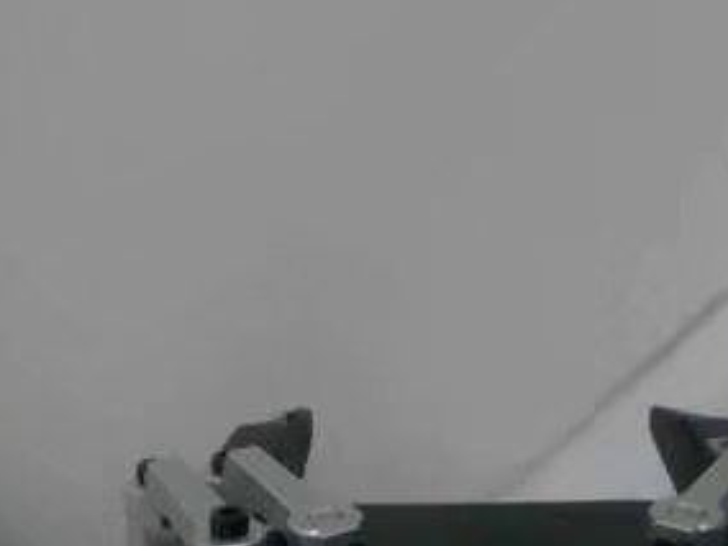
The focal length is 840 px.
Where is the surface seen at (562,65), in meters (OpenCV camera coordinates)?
(0.156, -0.163, 0.642)

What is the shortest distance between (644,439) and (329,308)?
10.95 inches

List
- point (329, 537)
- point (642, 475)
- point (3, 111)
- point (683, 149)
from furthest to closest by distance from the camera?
1. point (3, 111)
2. point (683, 149)
3. point (642, 475)
4. point (329, 537)

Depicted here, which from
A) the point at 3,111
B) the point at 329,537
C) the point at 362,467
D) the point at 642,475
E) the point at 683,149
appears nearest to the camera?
the point at 329,537

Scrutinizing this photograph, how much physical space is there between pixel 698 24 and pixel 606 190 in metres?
0.147

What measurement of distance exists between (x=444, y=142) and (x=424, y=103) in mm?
35

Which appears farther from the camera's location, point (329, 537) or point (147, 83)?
point (147, 83)

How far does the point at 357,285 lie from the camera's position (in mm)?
719

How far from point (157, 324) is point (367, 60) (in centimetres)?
29.4

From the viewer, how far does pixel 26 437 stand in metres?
0.808

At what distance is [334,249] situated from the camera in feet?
2.337

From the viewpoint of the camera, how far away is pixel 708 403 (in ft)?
1.953

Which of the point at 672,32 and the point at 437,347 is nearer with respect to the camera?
the point at 672,32

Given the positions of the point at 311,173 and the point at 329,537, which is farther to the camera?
the point at 311,173

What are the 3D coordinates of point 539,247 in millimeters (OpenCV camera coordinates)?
(146, -21, 689)

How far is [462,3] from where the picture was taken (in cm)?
63.8

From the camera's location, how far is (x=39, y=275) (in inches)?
29.83

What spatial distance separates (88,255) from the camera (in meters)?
0.745

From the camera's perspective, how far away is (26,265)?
0.757 m

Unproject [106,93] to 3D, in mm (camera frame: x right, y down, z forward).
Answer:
(-209, -147, 700)

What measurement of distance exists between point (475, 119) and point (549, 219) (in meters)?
0.102

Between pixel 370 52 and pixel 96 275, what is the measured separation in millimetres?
307

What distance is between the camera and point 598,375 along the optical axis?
2.347 ft
